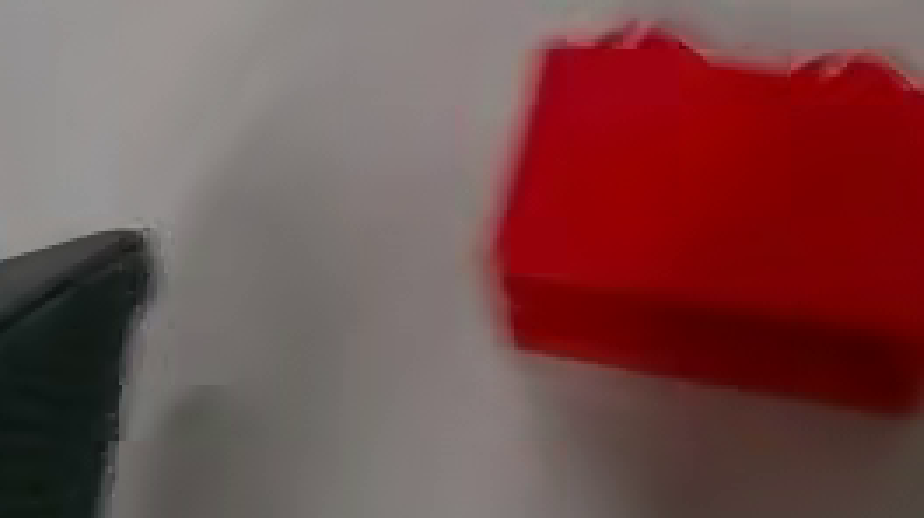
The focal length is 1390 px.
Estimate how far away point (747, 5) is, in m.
0.12
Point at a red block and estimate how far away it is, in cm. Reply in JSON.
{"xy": [733, 211], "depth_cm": 9.3}
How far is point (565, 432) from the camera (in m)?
0.10
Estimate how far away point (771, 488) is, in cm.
9.7
